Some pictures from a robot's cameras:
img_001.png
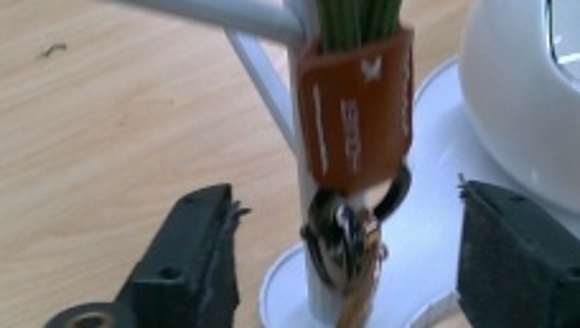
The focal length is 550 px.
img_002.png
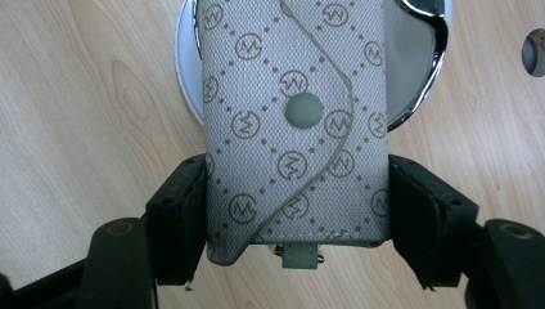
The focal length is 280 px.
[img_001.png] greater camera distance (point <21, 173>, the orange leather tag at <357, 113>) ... point <21, 173>
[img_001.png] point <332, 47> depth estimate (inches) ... 4
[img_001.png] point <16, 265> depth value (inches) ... 9
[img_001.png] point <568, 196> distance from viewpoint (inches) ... 8
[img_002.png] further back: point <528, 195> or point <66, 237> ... point <528, 195>
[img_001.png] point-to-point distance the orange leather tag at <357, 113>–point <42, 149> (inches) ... 9
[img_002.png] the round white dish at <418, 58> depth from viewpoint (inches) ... 5
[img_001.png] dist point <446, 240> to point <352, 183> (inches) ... 5
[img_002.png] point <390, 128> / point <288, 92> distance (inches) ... 4
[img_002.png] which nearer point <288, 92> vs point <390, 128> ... point <288, 92>
